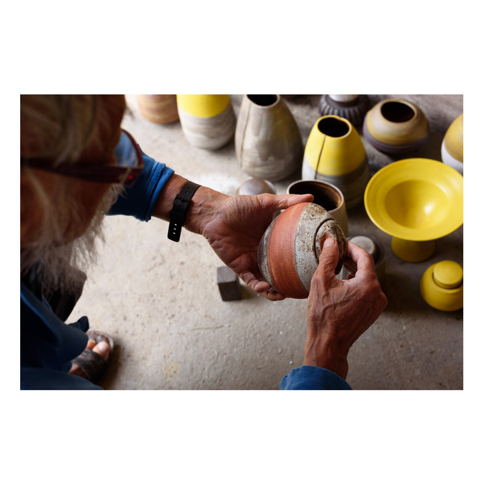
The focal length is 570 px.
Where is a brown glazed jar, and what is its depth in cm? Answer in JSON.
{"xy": [297, 248], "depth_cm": 78.5}
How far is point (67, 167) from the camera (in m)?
0.630
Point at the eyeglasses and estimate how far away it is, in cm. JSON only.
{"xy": [102, 171], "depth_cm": 65.3}
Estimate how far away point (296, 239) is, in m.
0.787
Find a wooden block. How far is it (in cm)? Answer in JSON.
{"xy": [228, 284], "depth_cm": 119.7}
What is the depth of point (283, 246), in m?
0.800
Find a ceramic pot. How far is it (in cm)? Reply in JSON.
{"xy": [416, 205], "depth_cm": 107.5}
